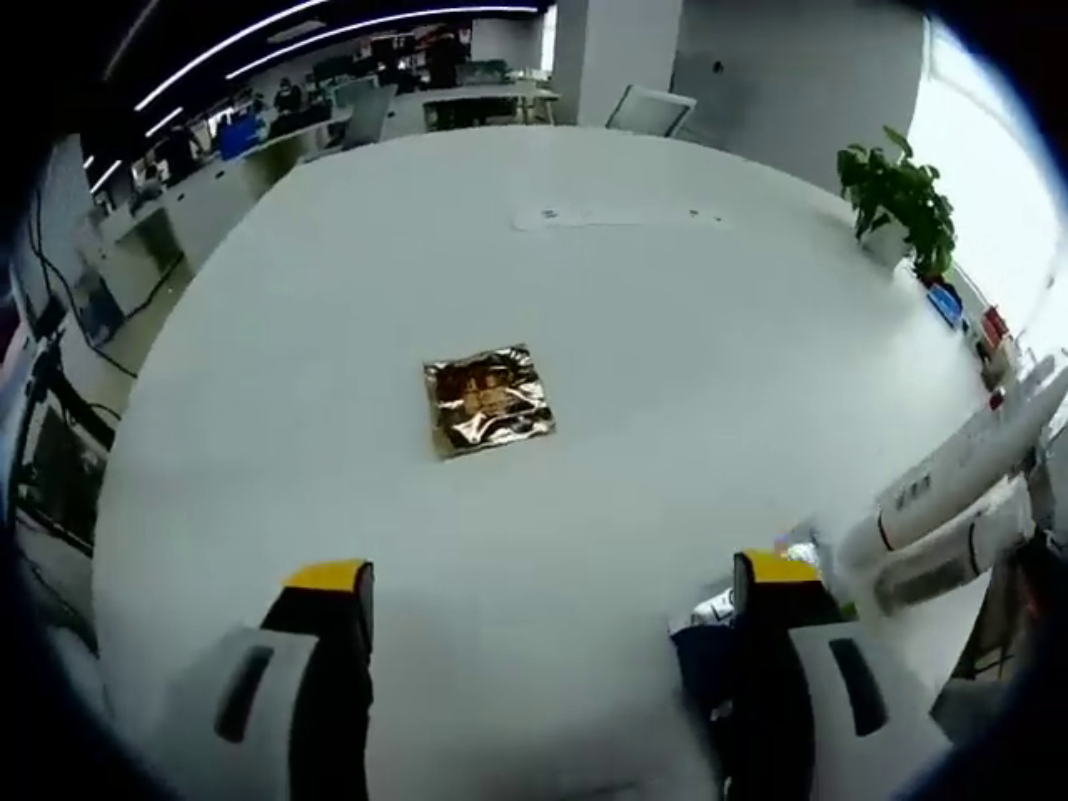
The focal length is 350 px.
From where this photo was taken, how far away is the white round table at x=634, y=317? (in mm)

Roughly 243 millimeters from the viewpoint.

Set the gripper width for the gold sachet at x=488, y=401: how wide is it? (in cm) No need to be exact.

6 centimeters or so.

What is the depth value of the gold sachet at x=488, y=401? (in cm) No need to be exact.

The gold sachet at x=488, y=401 sits about 19 centimeters away.

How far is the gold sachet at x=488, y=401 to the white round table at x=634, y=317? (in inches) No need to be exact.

I'd say 5 inches.

